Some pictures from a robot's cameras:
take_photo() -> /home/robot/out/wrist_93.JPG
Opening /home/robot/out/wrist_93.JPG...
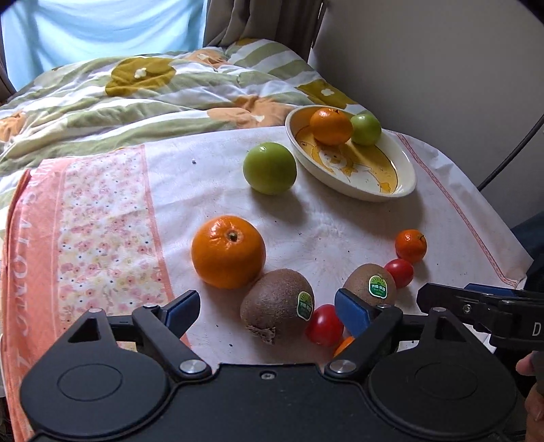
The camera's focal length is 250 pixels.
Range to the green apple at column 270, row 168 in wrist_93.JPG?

approximately 245 millimeters

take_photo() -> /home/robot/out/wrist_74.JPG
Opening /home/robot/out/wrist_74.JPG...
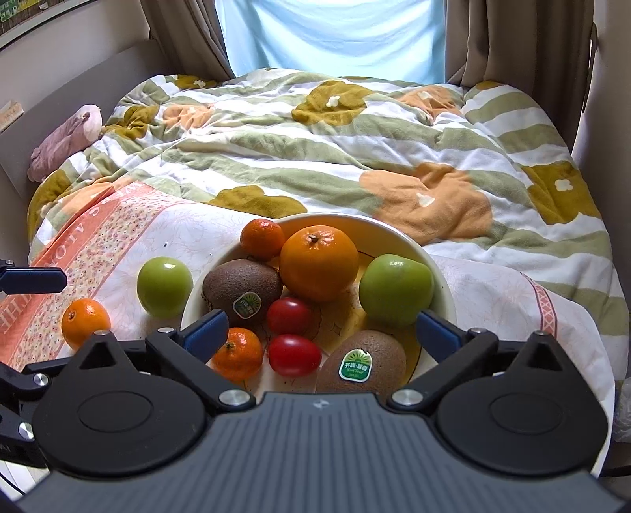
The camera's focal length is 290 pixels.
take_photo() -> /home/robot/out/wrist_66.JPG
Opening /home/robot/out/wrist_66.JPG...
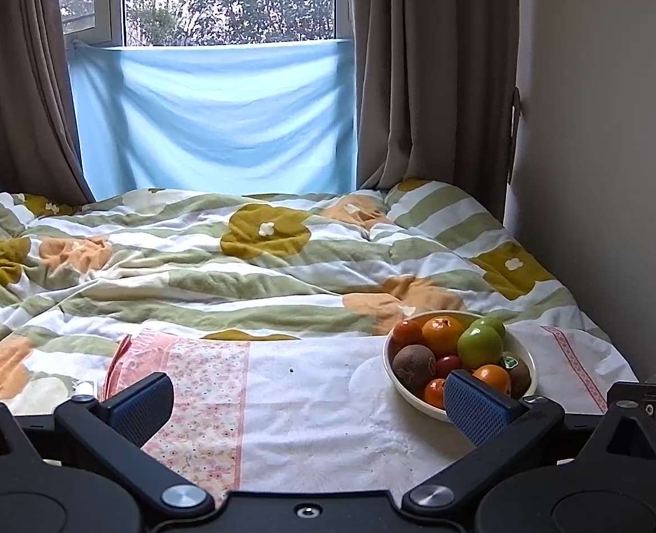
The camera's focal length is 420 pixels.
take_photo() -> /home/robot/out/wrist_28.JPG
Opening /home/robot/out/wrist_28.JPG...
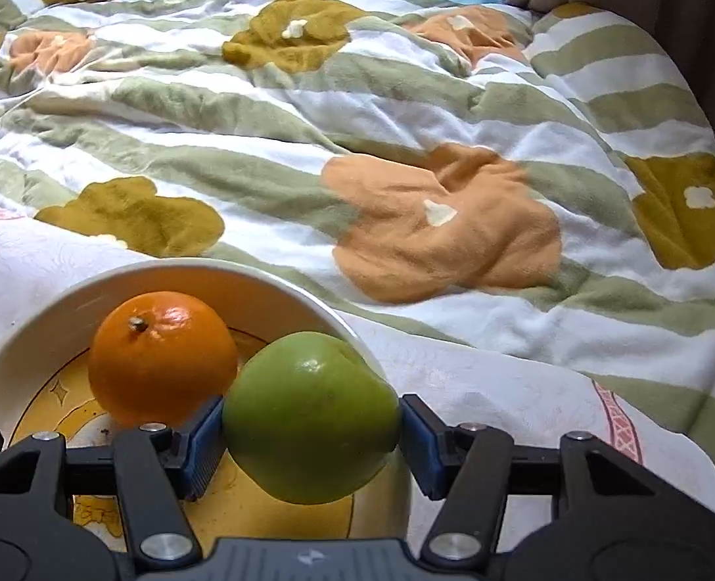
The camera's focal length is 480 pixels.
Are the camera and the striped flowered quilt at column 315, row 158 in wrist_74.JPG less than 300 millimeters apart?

no

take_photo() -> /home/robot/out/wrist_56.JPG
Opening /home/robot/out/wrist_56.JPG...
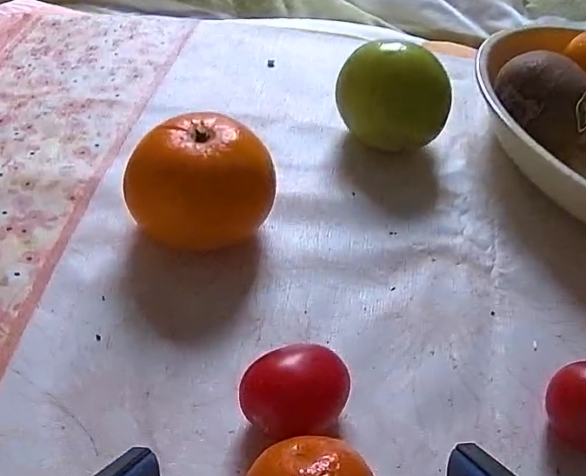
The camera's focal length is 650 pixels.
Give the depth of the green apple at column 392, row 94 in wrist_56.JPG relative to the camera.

approximately 291 millimeters

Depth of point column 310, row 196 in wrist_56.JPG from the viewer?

approximately 289 millimeters

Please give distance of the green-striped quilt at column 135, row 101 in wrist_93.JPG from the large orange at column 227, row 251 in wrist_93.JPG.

approximately 707 millimeters

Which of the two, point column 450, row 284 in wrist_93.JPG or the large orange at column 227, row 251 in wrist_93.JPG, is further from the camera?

point column 450, row 284 in wrist_93.JPG

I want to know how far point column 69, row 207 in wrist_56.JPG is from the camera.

approximately 276 millimeters

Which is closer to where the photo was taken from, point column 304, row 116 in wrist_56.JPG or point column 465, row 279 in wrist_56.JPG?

point column 465, row 279 in wrist_56.JPG

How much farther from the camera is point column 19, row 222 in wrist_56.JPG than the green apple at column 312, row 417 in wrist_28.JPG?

150 millimeters

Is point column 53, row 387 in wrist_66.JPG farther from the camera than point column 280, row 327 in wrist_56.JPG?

yes

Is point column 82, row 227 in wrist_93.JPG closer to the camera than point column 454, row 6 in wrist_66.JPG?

yes

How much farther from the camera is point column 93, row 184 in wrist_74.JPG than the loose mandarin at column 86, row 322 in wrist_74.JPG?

approximately 596 millimeters

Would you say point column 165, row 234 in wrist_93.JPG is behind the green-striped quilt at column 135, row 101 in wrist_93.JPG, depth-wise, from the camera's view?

no

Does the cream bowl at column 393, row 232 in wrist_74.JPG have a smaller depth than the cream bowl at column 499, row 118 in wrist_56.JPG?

yes

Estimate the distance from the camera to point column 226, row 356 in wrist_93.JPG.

approximately 176 millimeters

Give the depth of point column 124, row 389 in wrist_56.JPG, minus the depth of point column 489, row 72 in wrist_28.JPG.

-511 millimeters

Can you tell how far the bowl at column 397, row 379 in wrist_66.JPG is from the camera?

approximately 471 millimeters

